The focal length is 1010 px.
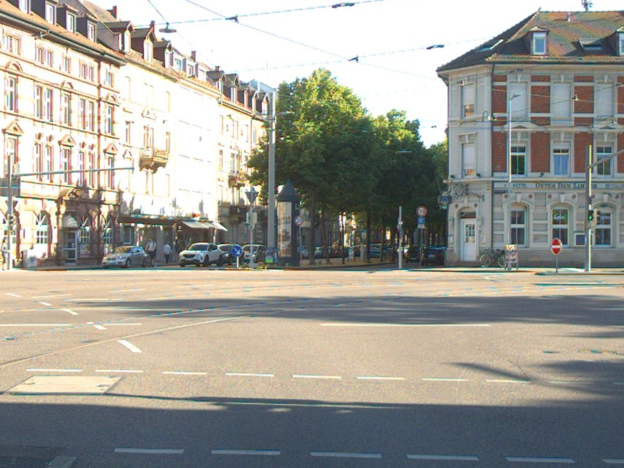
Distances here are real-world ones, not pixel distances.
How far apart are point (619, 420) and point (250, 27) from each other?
13.0 m

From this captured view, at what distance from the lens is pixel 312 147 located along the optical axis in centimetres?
6625

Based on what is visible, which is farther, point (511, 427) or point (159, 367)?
point (159, 367)

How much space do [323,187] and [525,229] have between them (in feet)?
62.4

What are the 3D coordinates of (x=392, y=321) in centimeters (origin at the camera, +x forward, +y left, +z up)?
(1738, -138, -145)

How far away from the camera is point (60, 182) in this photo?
221 ft

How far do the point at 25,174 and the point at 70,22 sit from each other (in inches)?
717

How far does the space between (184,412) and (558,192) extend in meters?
52.4

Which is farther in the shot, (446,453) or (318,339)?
(318,339)

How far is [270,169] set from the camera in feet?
202

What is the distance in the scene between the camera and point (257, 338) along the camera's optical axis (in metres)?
14.3

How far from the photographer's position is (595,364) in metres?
12.5

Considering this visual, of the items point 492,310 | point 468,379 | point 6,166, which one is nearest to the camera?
point 468,379

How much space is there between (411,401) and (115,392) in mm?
2698

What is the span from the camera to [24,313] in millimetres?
17952

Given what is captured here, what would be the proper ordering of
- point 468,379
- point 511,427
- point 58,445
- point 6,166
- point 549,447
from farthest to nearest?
point 6,166, point 468,379, point 511,427, point 549,447, point 58,445

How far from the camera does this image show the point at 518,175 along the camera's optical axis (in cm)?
5814

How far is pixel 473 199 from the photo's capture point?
2316 inches

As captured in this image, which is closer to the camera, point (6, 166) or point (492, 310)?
point (492, 310)

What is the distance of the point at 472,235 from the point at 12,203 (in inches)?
1053

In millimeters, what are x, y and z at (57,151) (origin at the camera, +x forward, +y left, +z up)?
(66884, 17014, 5233)

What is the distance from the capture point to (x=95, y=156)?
72494 millimetres

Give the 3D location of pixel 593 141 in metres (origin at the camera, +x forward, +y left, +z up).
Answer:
(58.55, -16.20, 5.10)
